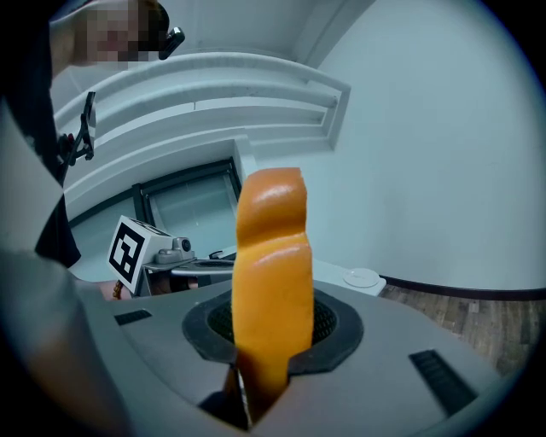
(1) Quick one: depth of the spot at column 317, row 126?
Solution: 125 cm
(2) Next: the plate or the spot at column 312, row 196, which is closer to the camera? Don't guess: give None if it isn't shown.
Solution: the plate
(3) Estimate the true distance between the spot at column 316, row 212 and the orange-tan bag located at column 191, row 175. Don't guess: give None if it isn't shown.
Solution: None
